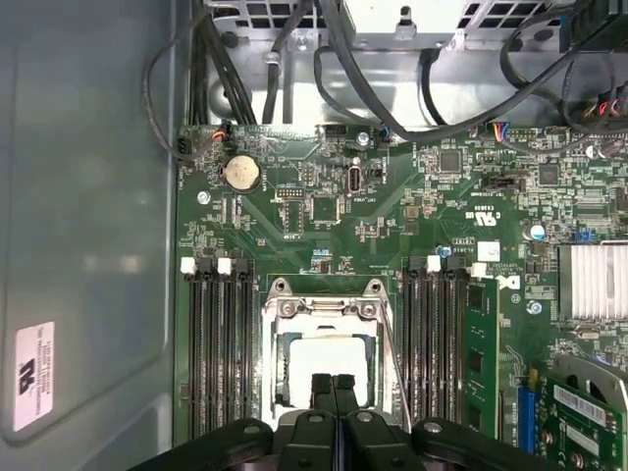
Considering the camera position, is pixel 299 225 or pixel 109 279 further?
pixel 299 225

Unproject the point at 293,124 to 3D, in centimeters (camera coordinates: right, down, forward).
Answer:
(-1.1, -7.3, 24.6)

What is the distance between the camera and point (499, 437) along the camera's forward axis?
0.732 feet

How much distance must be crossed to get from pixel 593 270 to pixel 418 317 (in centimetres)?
10.1

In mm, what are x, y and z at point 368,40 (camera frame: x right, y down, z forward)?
(23, -80, 156)

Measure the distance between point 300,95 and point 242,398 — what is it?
18.8 cm

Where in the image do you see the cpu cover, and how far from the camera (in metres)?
(323,307), 0.222 metres

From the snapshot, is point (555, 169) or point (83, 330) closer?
point (83, 330)

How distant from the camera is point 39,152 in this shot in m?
0.118

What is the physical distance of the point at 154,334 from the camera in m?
0.209

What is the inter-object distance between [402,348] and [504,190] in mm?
110

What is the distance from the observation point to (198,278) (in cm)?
22.2

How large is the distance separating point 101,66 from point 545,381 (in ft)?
0.841

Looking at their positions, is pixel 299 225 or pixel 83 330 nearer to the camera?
pixel 83 330

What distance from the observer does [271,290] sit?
0.747 ft

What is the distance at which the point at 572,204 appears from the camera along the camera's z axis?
22.7cm

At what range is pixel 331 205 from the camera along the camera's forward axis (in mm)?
230

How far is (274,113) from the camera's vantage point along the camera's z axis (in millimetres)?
248
